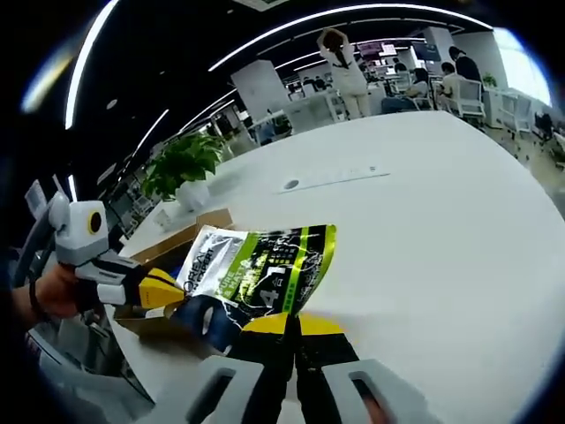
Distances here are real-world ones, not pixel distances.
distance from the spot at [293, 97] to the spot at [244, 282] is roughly 5.883 m
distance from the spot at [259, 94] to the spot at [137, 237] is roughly 5.225 m
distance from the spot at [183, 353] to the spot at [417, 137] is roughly 0.791 m
